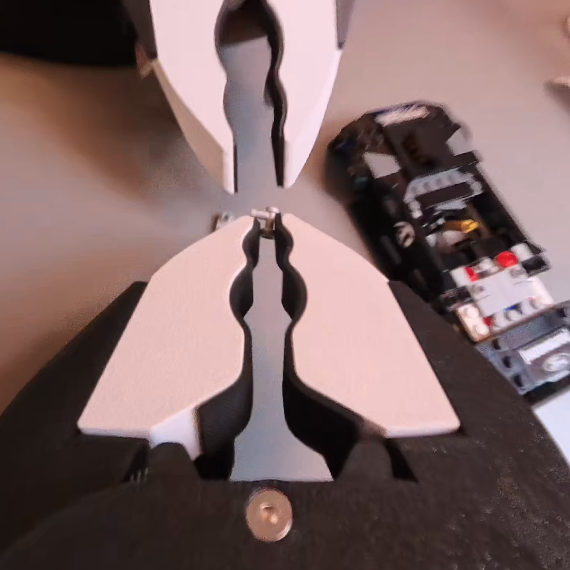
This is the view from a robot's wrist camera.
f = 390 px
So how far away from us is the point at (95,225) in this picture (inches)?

I'd estimate 7.2 inches.

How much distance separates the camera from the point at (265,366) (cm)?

Maybe 17.8 centimetres.

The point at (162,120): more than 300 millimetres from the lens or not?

no

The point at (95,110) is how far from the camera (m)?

I'd say 0.203 metres.

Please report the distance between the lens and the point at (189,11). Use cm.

The point at (189,11) sits about 12.5 centimetres away.

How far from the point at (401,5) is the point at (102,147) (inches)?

About 9.9 inches.

